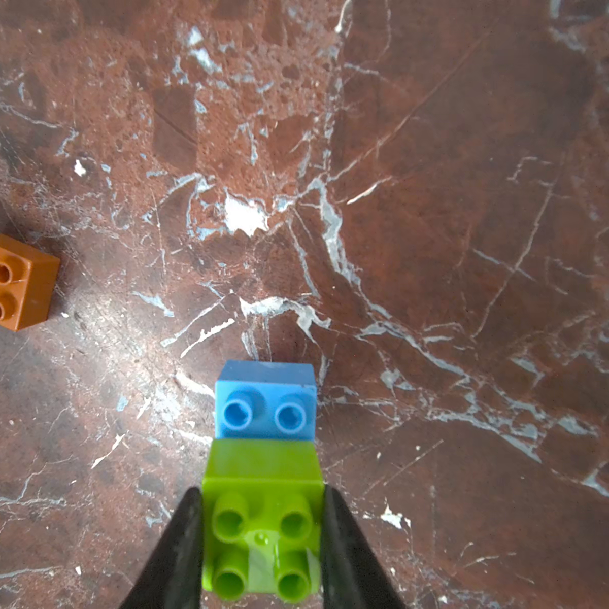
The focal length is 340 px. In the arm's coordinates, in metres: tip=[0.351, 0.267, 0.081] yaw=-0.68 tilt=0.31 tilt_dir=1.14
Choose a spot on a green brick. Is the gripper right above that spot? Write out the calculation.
Green brick: pixel (262, 464)
Spot straight below the gripper: (261, 502)
Error right in the picture ≈ 0.000 m
Error up in the picture ≈ 0.011 m
Picture right, in the arm's axes = (cos(yaw), sin(yaw)) = (cos(-0.68), sin(-0.68)) = (0.778, -0.629)
Picture up, in the arm's axes = (-sin(yaw), cos(yaw)) = (0.629, 0.778)
Move = error right × picture right + error up × picture up = 0.000 × (0.778, -0.629) + 0.011 × (0.629, 0.778) = (0.007, 0.009) m
Goal = tip + move = (0.351, 0.267) + (0.007, 0.009) = (0.358, 0.276) m
Length of the move = √(0.007² + 0.009²) = 0.011 m
Lined up (within 0.02 m)? 0.011 < 0.02, so yes
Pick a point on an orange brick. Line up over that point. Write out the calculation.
Orange brick: pixel (5, 283)
Spot straight below the gripper: (261, 502)
Error right in the picture ≈ -0.113 m
Error up in the picture ≈ 0.050 m
Picture right, in the arm's axes = (cos(yaw), sin(yaw)) = (cos(-0.68), sin(-0.68)) = (0.778, -0.629)
Picture up, in the arm's axes = (-sin(yaw), cos(yaw)) = (0.629, 0.778)
Move = error right × picture right + error up × picture up = -0.113 × (0.778, -0.629) + 0.050 × (0.629, 0.778) = (-0.056, 0.110) m
Goal = tip + move = (0.351, 0.267) + (-0.056, 0.110) = (0.295, 0.377) m
Length of the move = √((-0.056)² + 0.110²) = 0.123 m
Lined up to begin with (within 0.02 m)? 0.123 ≥ 0.02, so no
